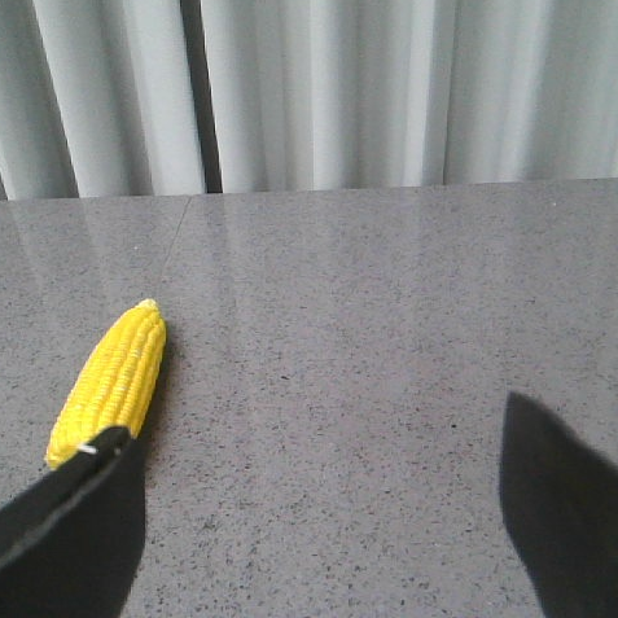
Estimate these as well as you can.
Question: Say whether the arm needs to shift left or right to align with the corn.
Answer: Left!

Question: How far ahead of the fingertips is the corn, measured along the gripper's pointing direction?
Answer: That'd be 24.5 cm.

